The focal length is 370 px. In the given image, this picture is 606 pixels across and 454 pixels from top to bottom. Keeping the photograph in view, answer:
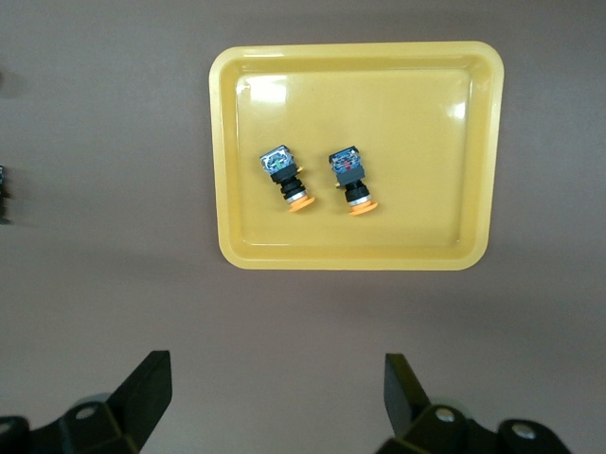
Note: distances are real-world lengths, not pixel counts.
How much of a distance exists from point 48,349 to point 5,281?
0.118 metres

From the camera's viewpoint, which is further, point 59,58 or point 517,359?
point 517,359

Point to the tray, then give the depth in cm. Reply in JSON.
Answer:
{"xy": [417, 124], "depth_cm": 44.6}

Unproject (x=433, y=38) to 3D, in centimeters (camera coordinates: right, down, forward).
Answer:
(14.9, -22.3, 42.5)

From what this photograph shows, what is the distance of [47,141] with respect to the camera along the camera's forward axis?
47.7 centimetres

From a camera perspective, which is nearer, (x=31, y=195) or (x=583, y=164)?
(x=583, y=164)

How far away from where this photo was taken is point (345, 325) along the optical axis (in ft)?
1.661

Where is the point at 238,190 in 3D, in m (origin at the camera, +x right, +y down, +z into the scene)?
(-0.087, -0.049, 0.474)

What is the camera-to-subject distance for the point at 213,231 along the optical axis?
0.490 m

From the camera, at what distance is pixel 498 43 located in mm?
422

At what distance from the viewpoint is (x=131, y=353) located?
536 mm

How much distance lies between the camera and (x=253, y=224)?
1.592ft

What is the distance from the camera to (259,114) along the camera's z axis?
45.5 centimetres

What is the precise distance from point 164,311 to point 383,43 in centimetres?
44.9

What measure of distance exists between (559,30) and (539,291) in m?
0.317

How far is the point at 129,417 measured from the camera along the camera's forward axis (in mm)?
114

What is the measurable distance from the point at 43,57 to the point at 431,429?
1.888 feet

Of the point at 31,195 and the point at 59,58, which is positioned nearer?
the point at 59,58
